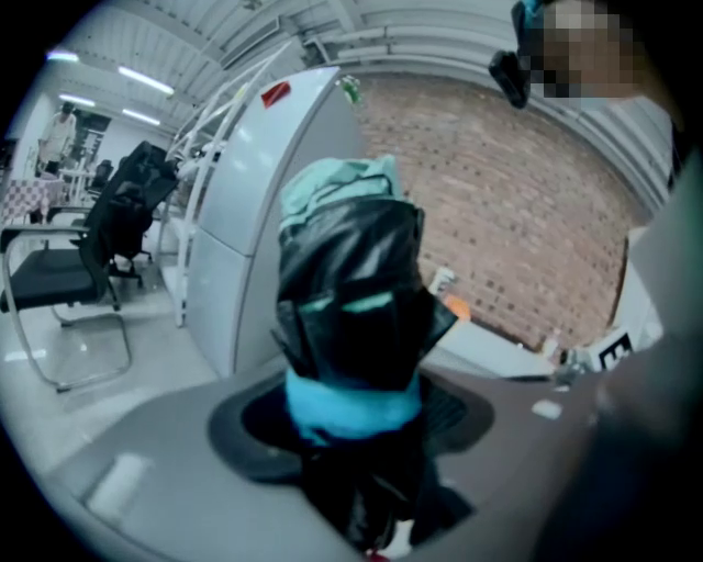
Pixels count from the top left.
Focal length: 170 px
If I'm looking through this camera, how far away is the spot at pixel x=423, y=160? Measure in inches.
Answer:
32.5
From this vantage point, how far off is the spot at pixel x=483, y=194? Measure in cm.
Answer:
71.8
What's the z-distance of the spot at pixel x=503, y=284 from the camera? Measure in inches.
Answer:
27.8
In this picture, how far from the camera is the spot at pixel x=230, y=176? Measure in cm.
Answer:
54.5
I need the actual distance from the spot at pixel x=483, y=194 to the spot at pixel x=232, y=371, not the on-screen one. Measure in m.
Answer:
1.624
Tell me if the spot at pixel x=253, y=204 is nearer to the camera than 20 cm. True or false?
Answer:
False
